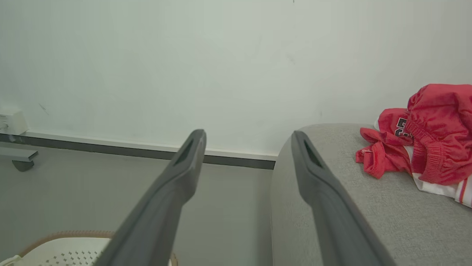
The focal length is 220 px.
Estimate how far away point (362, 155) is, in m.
0.36
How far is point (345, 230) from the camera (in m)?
0.06
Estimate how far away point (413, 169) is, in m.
0.31
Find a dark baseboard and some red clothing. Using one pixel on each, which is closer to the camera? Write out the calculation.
Dark baseboard: pixel (13, 139), depth ≈ 84.6 cm
Red clothing: pixel (462, 122), depth ≈ 27.7 cm
Compare the depths: 27.7 < 84.6
Closer: red clothing
